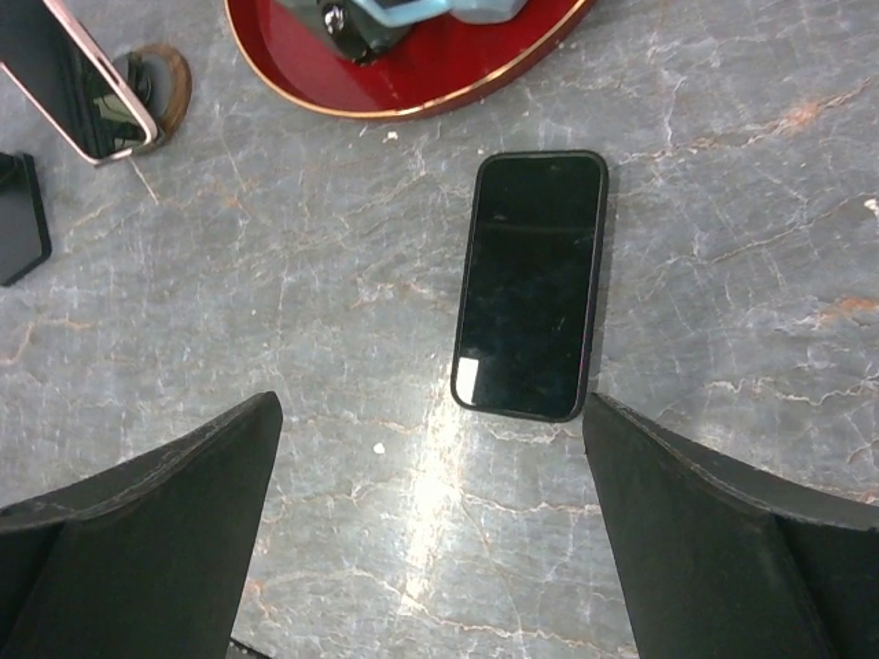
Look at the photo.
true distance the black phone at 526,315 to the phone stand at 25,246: 18 inches
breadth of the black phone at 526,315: 3 inches
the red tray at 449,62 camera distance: 13 inches
